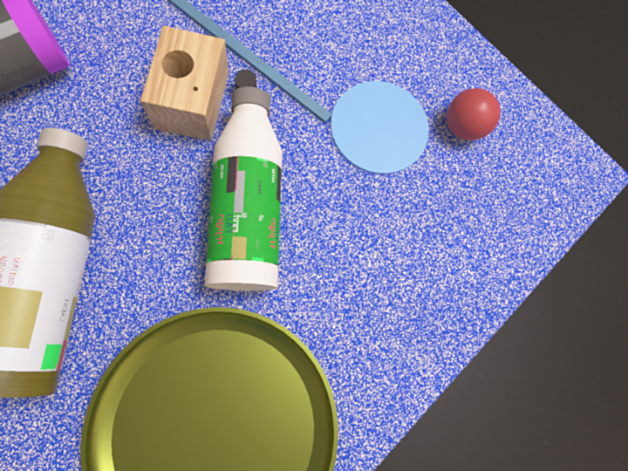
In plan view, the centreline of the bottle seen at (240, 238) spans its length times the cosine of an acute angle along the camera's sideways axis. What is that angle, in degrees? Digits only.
89

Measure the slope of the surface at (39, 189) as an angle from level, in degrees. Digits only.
31

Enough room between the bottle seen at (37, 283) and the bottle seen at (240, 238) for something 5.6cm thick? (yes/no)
yes

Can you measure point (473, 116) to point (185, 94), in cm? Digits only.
22.4

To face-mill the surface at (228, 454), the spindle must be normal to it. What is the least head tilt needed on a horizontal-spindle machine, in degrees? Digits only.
90

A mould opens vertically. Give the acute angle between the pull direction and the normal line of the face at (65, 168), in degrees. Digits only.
50

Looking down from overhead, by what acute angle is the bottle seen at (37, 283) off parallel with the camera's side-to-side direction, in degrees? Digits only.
84

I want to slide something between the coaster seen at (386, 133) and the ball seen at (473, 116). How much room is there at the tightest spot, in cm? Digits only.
1.6

